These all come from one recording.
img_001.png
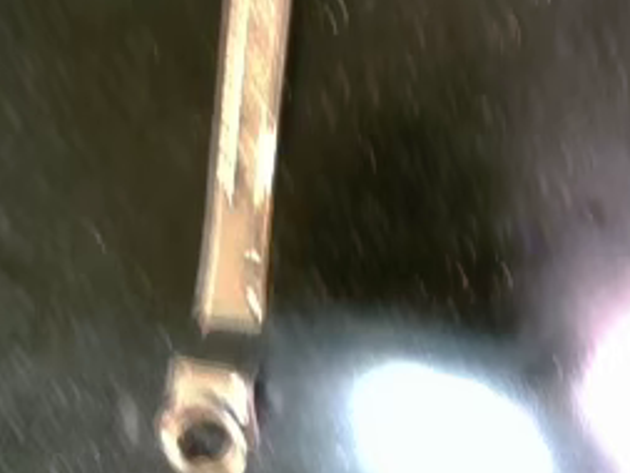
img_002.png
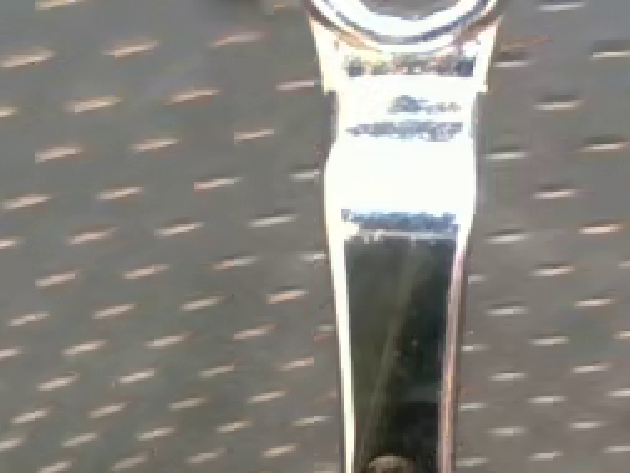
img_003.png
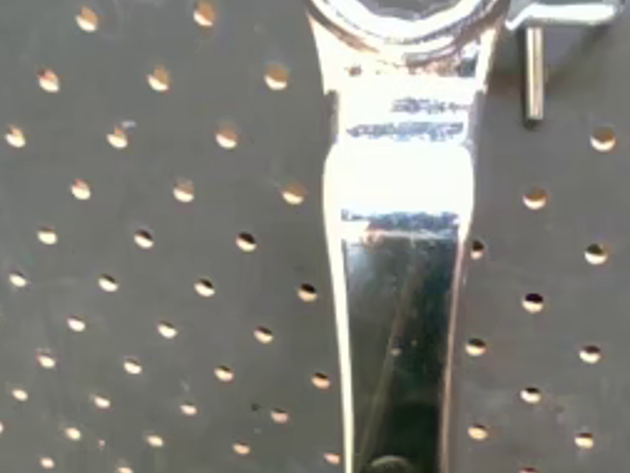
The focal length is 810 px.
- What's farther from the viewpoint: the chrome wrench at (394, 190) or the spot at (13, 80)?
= spot at (13, 80)
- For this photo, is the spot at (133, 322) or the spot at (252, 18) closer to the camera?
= spot at (252, 18)
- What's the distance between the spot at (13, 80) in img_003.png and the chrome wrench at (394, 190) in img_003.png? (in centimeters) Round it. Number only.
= 13
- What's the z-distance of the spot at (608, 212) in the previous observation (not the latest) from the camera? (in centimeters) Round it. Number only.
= 22
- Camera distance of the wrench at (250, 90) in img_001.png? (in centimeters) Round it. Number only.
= 17
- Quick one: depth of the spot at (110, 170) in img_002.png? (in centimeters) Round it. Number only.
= 22
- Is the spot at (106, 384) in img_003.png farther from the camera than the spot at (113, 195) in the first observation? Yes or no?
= Yes.
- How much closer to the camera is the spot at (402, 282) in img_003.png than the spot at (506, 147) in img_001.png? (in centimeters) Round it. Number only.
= 8
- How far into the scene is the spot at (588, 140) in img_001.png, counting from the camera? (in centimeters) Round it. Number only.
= 16
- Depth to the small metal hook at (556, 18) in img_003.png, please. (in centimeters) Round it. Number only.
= 15
